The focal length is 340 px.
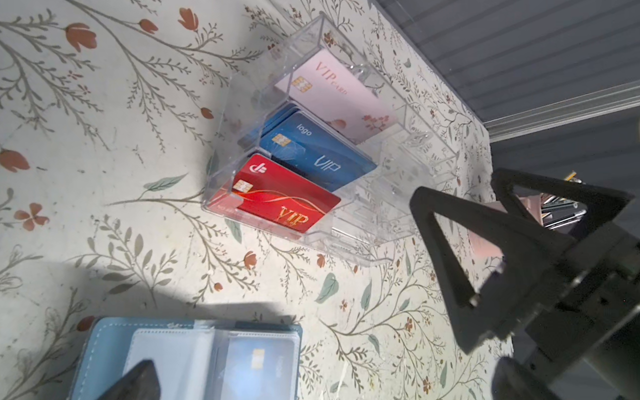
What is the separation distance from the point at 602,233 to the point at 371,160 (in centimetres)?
13.9

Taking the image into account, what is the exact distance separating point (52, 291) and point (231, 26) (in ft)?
0.684

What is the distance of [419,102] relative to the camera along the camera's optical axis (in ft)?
1.708

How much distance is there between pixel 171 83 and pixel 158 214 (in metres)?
0.083

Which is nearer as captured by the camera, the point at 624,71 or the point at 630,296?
the point at 630,296

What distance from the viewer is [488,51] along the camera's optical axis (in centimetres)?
59.7

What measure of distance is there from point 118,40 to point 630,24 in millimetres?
712

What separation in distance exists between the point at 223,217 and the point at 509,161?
0.772 metres

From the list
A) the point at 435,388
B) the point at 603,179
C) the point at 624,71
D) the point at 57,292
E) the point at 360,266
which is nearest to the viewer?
the point at 57,292

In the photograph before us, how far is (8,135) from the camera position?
0.161m

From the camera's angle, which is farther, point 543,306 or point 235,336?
point 235,336

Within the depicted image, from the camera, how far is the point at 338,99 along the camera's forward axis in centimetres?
21.6

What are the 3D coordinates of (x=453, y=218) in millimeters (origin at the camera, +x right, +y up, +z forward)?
(69, -9, 173)

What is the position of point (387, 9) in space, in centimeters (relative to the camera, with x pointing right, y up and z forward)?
(10.6, 28.2, 52.0)

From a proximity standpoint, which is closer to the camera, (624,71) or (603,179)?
(624,71)

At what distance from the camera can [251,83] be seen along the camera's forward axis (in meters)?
0.267

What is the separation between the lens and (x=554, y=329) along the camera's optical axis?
0.149 metres

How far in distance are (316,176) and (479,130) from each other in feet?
2.035

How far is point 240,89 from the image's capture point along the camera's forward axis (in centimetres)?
26.1

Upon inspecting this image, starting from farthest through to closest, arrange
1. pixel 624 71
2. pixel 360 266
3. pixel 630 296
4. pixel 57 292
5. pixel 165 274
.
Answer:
1. pixel 624 71
2. pixel 360 266
3. pixel 165 274
4. pixel 57 292
5. pixel 630 296

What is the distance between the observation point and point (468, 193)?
0.624 m

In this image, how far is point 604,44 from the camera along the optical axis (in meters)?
0.562

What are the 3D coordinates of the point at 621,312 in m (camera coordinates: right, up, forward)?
(0.115, -0.040, 0.129)
